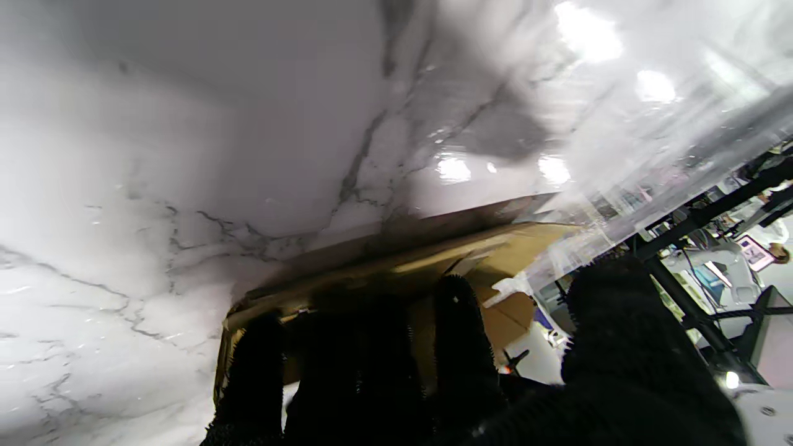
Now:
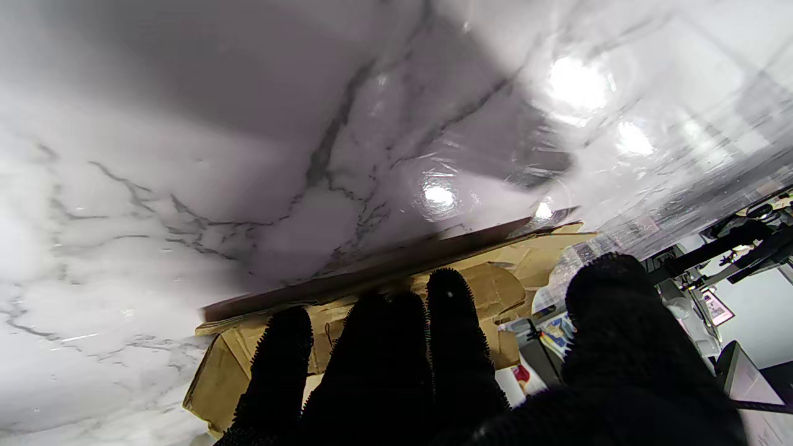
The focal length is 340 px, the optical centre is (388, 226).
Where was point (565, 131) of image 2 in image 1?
[551, 125]
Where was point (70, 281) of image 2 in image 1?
[175, 293]
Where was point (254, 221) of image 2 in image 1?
[303, 233]
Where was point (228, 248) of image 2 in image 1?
[284, 254]
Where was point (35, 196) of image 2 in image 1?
[160, 238]
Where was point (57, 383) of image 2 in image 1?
[156, 374]
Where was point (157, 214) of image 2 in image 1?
[236, 238]
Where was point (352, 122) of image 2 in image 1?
[371, 153]
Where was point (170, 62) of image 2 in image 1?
[249, 143]
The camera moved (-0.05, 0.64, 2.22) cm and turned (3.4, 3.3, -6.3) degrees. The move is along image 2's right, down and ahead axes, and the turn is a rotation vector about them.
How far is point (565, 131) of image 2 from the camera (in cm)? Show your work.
In image 1: (551, 125)
Lens distortion: small
Without the rotation = (551, 125) rotated by (-3.4, -3.3, 6.3) degrees = (534, 165)
Shift in y = 165 − 131 = 34 px
Pixels from centre = 165 − 226 = -61 px
Depth = (focal length × move down − pixels from centre × move ahead) ÷ shift = (340 × 0.64 − (-61) × 2.22) ÷ 34 = (217.6 − (-135.42)) ÷ 34 = 353.02 ÷ 34 = 10.4 cm
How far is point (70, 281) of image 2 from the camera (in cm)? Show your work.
In image 1: (175, 293)
Lens distortion: small
Without the rotation = (175, 293) rotated by (-3.4, -3.3, 6.3) degrees = (136, 291)
Shift in x = 136 − 70 = 66 px
Pixels from centre = 136 − 388 = -252 px
Depth = (focal length × move right − pixels from centre × move ahead) ÷ shift = (340 × (-0.05) − (-252) × 2.22) ÷ 66 = (-17 − (-559.44)) ÷ 66 = 542.44 ÷ 66 = 8.2 cm
